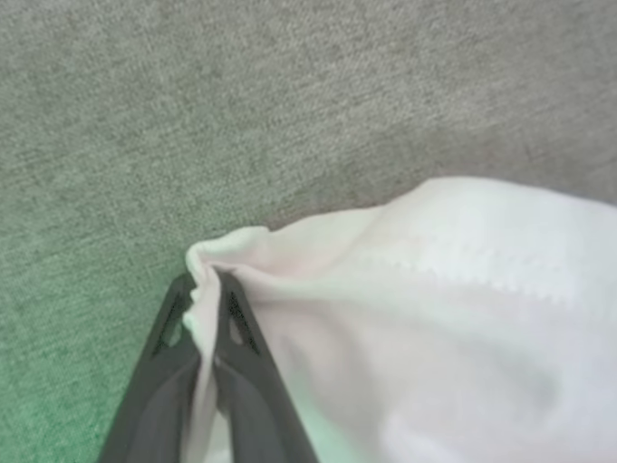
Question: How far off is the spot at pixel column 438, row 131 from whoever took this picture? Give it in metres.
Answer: roughly 0.121 metres

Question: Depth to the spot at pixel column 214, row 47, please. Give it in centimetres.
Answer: roughly 10.6 centimetres

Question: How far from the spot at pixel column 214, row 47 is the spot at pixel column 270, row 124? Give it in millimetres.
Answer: roughly 24 millimetres

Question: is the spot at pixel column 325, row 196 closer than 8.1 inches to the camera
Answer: yes

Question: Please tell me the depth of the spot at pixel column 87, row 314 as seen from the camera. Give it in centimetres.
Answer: roughly 10.6 centimetres

